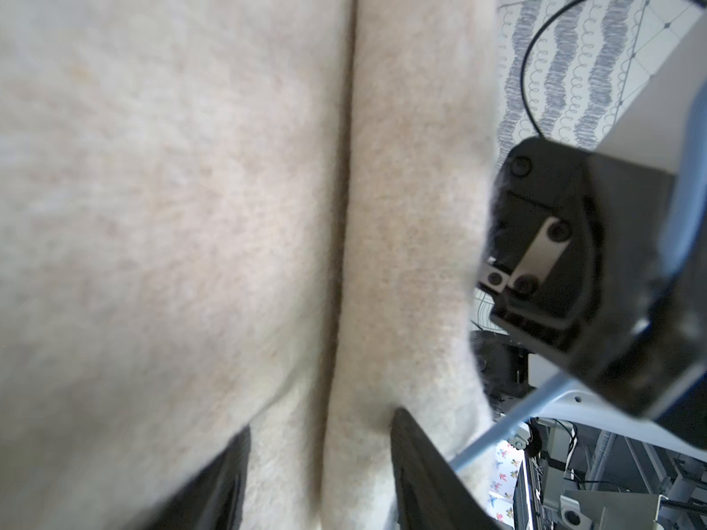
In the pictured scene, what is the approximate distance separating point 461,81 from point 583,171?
0.05 m

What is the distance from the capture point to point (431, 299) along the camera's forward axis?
0.10 m

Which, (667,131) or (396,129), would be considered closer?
(396,129)

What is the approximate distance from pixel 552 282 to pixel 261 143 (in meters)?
0.10

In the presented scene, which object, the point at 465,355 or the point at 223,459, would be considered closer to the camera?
the point at 223,459

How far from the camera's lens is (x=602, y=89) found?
49.7 cm

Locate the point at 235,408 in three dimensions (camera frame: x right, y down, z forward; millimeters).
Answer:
(-28, 32, 68)

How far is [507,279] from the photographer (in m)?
0.14

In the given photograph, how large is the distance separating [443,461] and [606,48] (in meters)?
0.64

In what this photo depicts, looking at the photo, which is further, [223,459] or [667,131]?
[667,131]

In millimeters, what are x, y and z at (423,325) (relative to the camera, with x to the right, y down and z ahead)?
(21, 17, 95)

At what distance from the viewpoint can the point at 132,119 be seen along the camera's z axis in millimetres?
40

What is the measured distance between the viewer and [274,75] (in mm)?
61

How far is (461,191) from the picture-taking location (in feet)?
0.31

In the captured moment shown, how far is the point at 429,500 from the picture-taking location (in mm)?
69

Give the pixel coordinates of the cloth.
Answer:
(132,229)

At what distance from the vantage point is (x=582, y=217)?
0.10m
